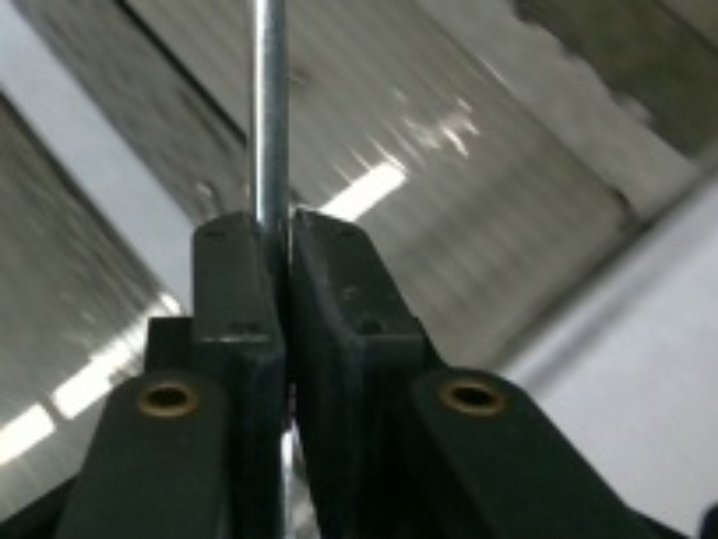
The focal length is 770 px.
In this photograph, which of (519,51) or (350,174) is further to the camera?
(519,51)

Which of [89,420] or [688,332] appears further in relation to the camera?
[688,332]

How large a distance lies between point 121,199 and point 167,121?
0.047 m

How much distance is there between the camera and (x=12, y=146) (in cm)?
21.5

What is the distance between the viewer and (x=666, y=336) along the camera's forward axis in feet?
1.030

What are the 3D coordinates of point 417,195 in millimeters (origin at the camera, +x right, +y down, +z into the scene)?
(21, -29, 306)

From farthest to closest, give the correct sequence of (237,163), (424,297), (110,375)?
1. (424,297)
2. (110,375)
3. (237,163)

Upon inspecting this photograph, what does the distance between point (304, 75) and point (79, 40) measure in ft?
0.312

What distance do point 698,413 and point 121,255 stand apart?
8.67 inches

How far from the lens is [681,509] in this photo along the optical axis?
287mm

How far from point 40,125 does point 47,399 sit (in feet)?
0.356

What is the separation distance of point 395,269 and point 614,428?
0.093 m

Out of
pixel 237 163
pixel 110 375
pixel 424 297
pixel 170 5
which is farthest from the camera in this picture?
pixel 170 5

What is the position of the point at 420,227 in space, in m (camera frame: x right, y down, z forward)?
(0.022, -0.016, 0.301)

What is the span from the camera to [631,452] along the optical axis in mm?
291

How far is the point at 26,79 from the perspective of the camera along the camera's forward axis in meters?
0.283

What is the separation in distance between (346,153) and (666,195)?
119 mm

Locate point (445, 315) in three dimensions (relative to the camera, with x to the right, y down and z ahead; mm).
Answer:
(29, 16, 289)

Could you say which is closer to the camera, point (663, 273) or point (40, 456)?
point (40, 456)

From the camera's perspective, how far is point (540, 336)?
300 mm

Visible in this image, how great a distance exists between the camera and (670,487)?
11.40 inches

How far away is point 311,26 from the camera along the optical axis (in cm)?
32.7

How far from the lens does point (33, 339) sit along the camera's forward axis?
0.243 metres
